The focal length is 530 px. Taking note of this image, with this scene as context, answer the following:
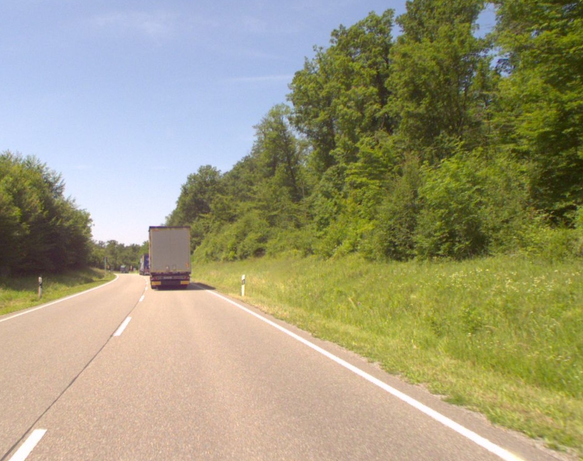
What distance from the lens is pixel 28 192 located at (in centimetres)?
4163

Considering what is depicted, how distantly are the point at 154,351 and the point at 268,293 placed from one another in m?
17.7

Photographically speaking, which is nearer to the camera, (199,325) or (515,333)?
(515,333)

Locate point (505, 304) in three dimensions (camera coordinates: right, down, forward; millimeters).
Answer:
(4239, 1568, 12331)

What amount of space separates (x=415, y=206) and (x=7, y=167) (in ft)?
103

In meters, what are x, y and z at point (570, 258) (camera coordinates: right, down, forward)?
(6.85, 0.79, 15.66)

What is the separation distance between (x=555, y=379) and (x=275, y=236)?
55.1m

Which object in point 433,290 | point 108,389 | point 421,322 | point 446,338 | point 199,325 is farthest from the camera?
point 433,290

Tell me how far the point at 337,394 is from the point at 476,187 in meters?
16.4

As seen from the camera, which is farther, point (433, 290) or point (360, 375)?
point (433, 290)

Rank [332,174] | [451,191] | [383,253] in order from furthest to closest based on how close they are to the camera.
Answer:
[332,174] → [383,253] → [451,191]

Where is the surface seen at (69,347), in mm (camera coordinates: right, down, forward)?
(-4169, 2165, 9186)

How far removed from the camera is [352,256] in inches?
1254

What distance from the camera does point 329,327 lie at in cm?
1325

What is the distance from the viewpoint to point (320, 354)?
9.14 meters

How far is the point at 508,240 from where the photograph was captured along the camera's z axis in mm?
19656

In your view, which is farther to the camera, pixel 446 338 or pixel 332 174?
pixel 332 174

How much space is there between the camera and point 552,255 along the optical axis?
16.1 metres

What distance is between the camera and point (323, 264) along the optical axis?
33.0 metres

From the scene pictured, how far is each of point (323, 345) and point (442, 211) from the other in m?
11.9

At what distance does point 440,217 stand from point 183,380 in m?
16.7

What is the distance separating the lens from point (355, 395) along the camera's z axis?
20.6 ft

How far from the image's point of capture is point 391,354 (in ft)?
30.2
